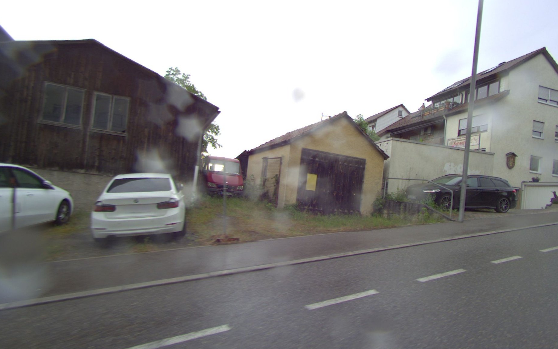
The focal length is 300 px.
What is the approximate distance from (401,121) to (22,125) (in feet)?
106

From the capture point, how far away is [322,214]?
10518 mm

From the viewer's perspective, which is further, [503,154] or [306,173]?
[503,154]

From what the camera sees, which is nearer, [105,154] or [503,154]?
[105,154]

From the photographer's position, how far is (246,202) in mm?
12328

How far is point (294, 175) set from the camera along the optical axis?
38.2 feet

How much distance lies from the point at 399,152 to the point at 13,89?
14114mm

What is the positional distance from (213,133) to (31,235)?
39821 mm

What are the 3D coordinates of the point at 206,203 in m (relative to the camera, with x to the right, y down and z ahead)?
(-2.74, 1.07, 11.36)

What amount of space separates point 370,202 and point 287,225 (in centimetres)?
567

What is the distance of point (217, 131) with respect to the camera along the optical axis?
44.8 metres

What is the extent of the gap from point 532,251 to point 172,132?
1043 centimetres

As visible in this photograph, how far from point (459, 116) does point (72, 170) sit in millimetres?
26674

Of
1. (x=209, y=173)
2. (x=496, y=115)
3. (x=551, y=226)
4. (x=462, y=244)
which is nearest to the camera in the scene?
(x=462, y=244)

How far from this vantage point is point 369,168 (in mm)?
12874

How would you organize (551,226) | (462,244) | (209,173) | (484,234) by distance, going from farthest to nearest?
(209,173)
(551,226)
(484,234)
(462,244)

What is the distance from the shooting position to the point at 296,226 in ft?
28.2

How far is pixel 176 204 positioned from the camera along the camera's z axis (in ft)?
20.1

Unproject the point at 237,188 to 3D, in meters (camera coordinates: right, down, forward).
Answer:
(-1.99, 0.65, 14.19)

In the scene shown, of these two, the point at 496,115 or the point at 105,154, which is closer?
the point at 105,154

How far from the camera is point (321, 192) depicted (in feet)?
39.6

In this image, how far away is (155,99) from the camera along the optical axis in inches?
409

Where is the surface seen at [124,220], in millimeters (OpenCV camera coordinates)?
(-2915, 825, 5678)
